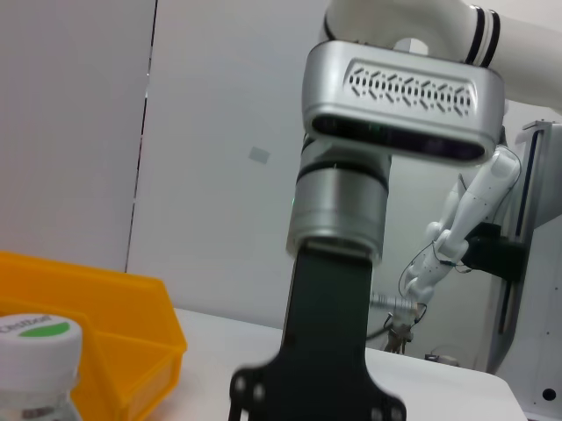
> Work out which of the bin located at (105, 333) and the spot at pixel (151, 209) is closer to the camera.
The bin located at (105, 333)
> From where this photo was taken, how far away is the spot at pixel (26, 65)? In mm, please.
600mm
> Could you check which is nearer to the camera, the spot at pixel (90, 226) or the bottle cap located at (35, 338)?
The bottle cap located at (35, 338)
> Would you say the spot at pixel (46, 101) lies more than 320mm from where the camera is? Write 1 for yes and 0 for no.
1
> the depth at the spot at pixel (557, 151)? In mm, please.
1854mm
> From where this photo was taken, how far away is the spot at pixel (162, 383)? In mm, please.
481mm
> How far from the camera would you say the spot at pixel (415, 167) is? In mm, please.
2459mm
